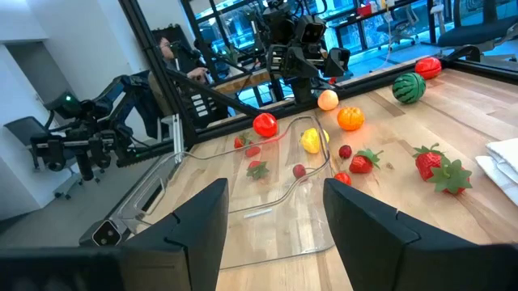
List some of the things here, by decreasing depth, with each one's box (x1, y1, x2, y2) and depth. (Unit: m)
1. black office chair: [376, 4, 418, 50]; 3.207 m
2. black office chair: [4, 116, 83, 200]; 2.717 m
3. black office chair: [438, 0, 518, 61]; 1.855 m
4. red strawberry: [234, 133, 251, 149]; 0.673 m
5. red tomato: [253, 113, 278, 137]; 0.648 m
6. red strawberry: [245, 146, 261, 158]; 0.603 m
7. green watermelon: [392, 73, 426, 103]; 0.529 m
8. orange fruit: [337, 107, 365, 131]; 0.518 m
9. yellow lemon: [301, 128, 329, 154]; 0.494 m
10. red strawberry: [247, 161, 269, 180]; 0.487 m
11. red strawberry: [339, 145, 352, 159]; 0.443 m
12. red strawberry: [292, 164, 306, 179]; 0.440 m
13. red strawberry: [349, 149, 383, 173]; 0.384 m
14. clear plastic container: [117, 116, 333, 268]; 0.383 m
15. red strawberry: [413, 143, 443, 181]; 0.328 m
16. red strawberry: [427, 156, 472, 194]; 0.292 m
17. white cloth: [476, 138, 518, 205]; 0.289 m

